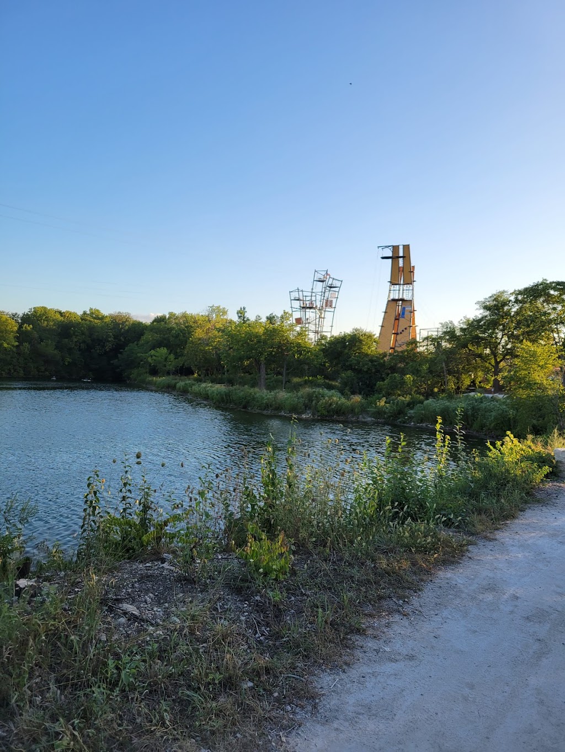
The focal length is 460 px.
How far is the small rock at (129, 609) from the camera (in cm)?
364.6
